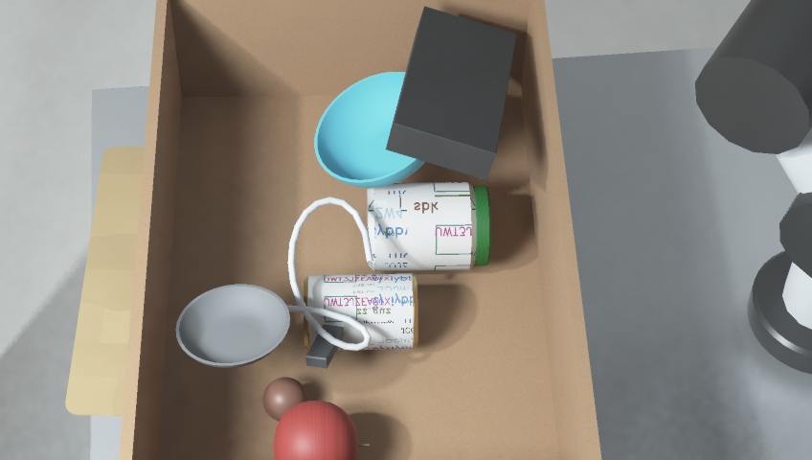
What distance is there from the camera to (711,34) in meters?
2.96

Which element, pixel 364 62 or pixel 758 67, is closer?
pixel 758 67

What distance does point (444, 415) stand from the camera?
160.3 cm

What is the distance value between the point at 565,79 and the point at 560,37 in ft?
3.53

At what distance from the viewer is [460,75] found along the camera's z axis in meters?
1.64

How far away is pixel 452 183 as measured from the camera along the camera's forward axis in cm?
167.8

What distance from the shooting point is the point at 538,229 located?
1713 mm

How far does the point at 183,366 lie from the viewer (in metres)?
1.63

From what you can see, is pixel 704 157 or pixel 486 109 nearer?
pixel 486 109

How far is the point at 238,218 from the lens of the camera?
1.75 metres

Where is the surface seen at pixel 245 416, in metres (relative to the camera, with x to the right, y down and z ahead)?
(-0.154, 0.179, 1.598)

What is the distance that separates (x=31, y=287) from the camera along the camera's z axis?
8.484 feet

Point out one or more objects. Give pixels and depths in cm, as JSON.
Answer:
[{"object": "block", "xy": [324, 348], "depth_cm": 155.9}, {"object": "ball", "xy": [282, 397], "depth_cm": 156.5}]

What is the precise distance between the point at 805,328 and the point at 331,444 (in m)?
0.49

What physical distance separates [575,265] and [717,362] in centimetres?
23.3

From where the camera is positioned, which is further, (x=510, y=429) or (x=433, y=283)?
(x=433, y=283)

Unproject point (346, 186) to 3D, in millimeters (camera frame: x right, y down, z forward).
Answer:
(-64, -47, 1779)

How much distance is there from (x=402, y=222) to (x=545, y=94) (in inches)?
7.45
